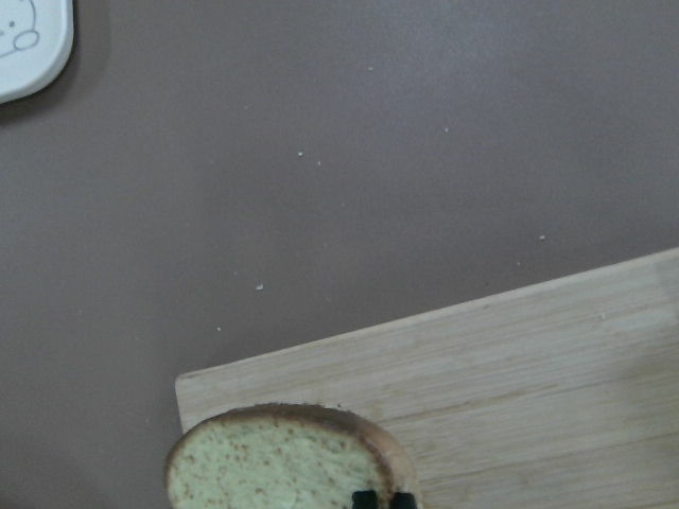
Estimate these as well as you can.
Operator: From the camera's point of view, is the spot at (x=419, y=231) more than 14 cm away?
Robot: Yes.
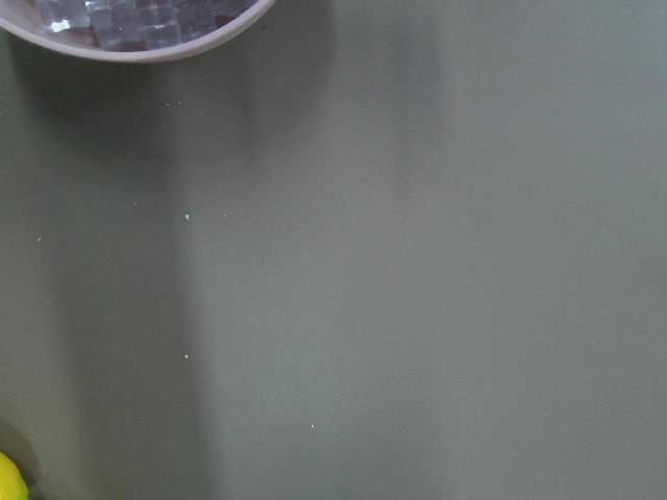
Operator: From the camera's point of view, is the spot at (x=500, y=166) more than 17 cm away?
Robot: Yes.
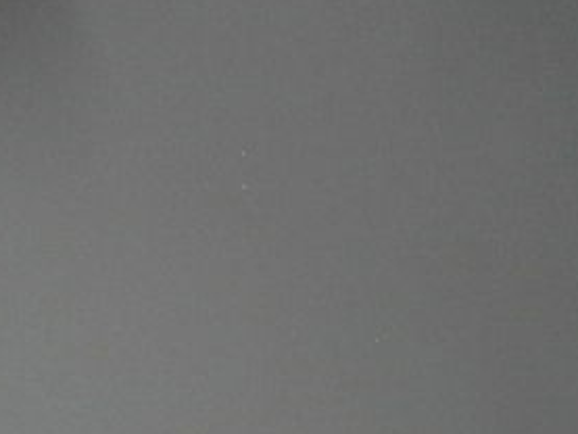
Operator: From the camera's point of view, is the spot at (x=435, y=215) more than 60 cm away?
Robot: No.
